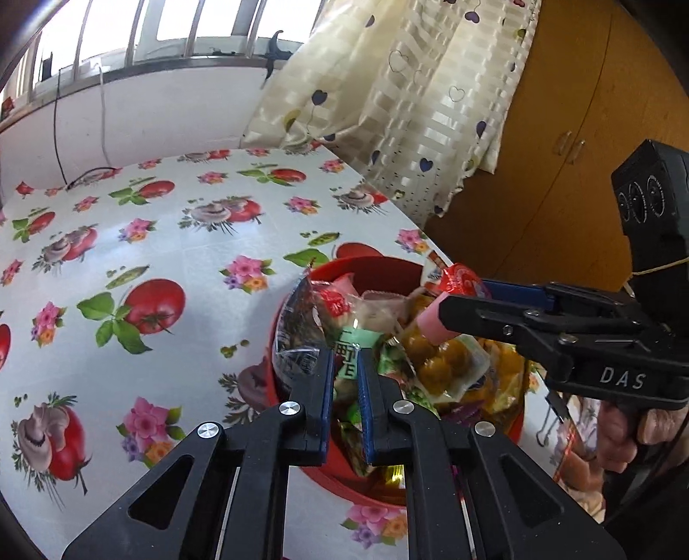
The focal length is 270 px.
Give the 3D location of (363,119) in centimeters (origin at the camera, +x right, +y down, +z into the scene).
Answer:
(4.2, -34.8, 46.2)

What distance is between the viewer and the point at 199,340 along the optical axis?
0.197 metres

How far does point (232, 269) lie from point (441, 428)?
25.0cm

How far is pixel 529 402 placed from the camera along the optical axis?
9.37 inches

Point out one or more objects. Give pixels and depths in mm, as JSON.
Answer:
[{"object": "pink jelly cup", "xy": [431, 325], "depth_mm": 147}, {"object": "thin mint-green packet", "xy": [349, 345], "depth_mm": 157}, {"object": "red bowl", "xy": [374, 263], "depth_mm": 247}, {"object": "dark seed packet", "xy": [296, 336], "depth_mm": 145}, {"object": "fruit-print table", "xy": [172, 241], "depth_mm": 263}, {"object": "heart-print curtain", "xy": [409, 108], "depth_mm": 606}]

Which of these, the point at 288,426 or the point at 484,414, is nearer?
the point at 288,426

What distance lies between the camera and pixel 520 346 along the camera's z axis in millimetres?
91

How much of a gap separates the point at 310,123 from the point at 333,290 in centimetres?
58.2

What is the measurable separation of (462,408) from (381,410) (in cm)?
12.7

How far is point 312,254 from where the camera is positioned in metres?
0.311

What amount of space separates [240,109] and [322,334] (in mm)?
586

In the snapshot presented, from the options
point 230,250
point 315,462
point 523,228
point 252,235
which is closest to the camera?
point 315,462

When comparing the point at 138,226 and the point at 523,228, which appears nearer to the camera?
the point at 138,226

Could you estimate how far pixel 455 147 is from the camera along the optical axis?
0.719 metres

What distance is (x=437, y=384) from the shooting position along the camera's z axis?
0.176 meters

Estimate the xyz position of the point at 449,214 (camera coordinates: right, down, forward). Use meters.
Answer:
(0.426, -0.301, 0.972)

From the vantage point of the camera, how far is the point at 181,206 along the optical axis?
312 millimetres

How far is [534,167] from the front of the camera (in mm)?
647
